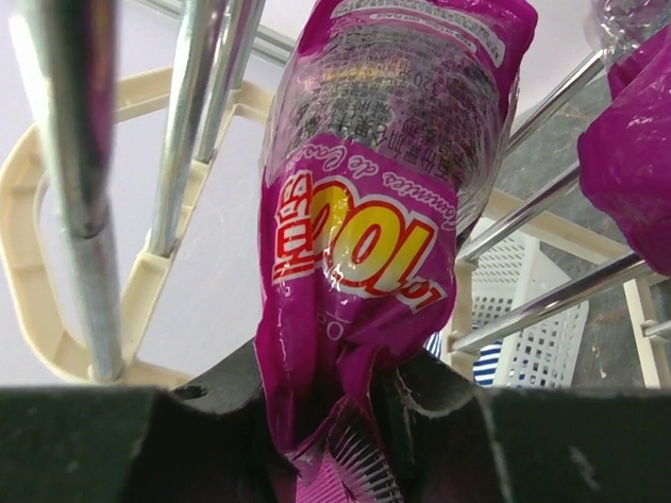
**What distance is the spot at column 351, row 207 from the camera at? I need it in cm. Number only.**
8.6

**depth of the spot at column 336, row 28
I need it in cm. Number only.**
10.8

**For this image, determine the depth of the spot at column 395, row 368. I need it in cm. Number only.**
8.7

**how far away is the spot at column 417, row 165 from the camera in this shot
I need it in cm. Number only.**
9.1

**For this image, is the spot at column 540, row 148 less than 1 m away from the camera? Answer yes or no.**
yes

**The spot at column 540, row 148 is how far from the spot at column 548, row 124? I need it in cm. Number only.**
3.2

